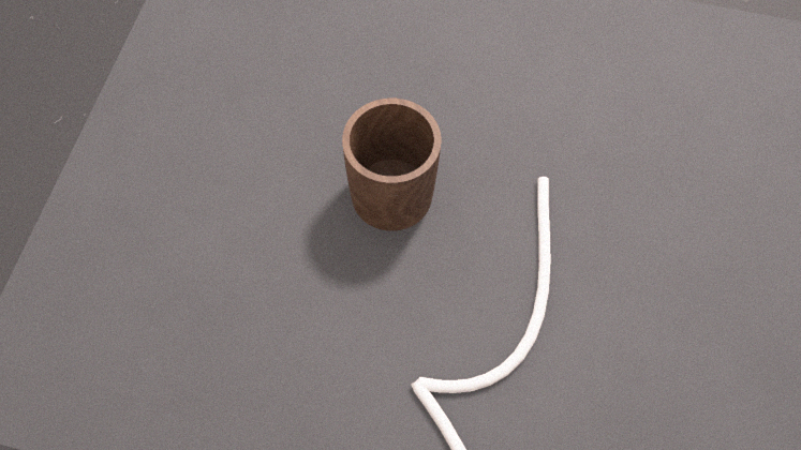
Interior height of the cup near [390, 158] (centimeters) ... 5.8 centimeters
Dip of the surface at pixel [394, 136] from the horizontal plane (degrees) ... 88°
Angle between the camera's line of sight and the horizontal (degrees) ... 64°
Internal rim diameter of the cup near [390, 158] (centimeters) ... 4.5 centimeters
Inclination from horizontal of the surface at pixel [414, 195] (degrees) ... 88°
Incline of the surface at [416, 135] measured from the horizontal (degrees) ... 88°
